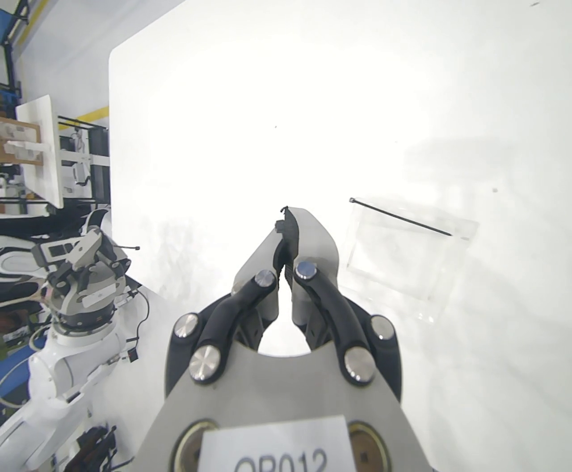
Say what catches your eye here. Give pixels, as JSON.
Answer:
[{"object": "clear plastic bag", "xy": [402, 263]}]

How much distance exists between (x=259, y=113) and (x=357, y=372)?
312 mm

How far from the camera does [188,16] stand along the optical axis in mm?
343

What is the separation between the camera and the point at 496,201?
175 mm

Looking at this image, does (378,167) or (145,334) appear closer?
(378,167)

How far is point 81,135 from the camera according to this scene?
1966 mm

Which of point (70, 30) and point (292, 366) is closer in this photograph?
point (292, 366)

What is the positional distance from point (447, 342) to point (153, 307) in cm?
247.1

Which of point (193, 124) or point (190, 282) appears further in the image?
point (190, 282)

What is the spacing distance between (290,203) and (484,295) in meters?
0.221

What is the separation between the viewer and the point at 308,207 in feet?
0.868

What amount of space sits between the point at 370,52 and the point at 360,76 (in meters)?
0.022

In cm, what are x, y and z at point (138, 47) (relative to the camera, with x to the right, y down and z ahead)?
(-33.0, -39.0, 43.3)

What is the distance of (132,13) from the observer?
1.466m

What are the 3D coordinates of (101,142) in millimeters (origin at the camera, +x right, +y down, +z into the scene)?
(-1866, -826, 1959)

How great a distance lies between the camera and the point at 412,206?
207 millimetres

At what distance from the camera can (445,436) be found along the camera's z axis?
20.7 centimetres

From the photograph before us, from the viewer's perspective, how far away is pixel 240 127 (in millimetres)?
307
